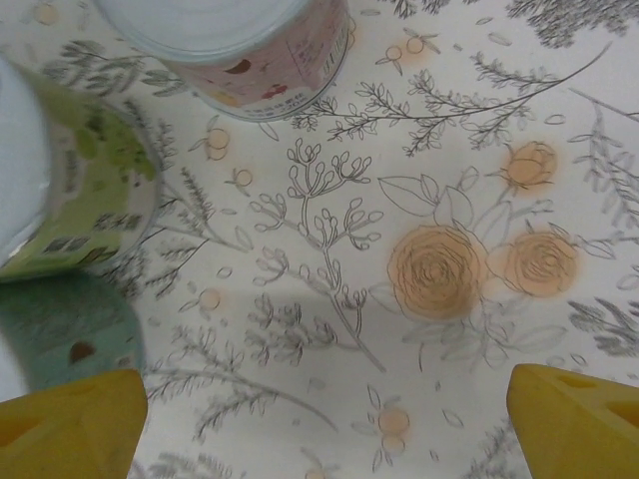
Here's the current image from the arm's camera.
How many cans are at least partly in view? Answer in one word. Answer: Three
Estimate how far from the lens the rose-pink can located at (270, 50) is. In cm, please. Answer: roughly 10.9 cm
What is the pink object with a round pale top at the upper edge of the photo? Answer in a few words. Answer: A pink can
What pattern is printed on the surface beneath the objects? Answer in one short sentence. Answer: It has grey line-drawn leafy sprigs and orange flowers on a pale background.
